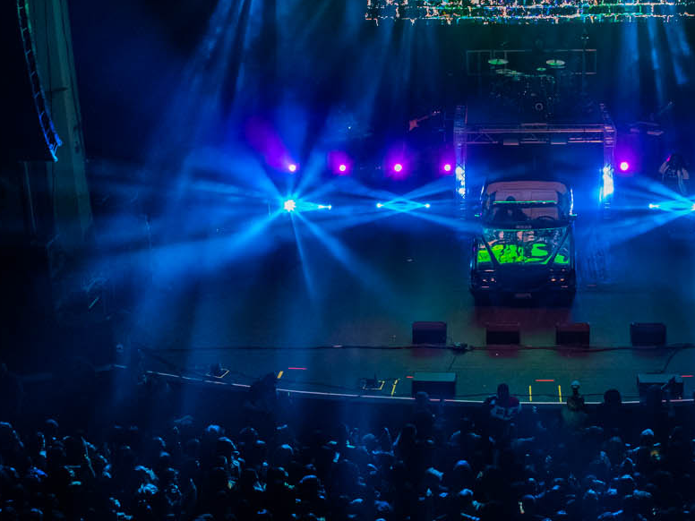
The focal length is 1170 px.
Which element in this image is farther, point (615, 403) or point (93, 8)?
point (93, 8)

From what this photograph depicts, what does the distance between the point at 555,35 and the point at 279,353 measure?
38.5 feet

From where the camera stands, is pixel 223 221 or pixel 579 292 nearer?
pixel 579 292

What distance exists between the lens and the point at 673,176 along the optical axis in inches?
890

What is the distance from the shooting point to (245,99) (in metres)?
23.8

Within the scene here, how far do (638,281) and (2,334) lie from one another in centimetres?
933

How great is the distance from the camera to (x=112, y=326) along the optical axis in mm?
15075

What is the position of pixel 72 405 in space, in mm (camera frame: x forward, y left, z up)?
(13177, 2978, -1568)

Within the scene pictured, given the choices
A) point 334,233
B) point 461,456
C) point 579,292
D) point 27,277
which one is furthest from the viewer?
point 334,233

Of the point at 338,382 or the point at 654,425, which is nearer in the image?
the point at 654,425

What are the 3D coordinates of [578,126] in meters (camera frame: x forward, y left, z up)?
(23.40, -4.69, 2.72)

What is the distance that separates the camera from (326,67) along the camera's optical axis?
24849 mm

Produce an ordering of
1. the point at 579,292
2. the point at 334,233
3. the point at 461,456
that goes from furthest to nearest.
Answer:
1. the point at 334,233
2. the point at 579,292
3. the point at 461,456

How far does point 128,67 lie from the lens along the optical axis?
65.5 ft

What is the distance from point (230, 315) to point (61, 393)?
3827 mm

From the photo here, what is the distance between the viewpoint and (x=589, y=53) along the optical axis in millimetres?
24847

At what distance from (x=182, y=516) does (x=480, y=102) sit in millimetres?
16629

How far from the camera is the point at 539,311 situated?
17282mm

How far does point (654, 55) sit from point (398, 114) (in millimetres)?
5658

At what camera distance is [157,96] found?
21.1 meters

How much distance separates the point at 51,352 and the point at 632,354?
746cm

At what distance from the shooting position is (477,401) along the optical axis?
12.7m

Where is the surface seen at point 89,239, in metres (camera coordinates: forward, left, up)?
(17.14, 3.66, 0.31)
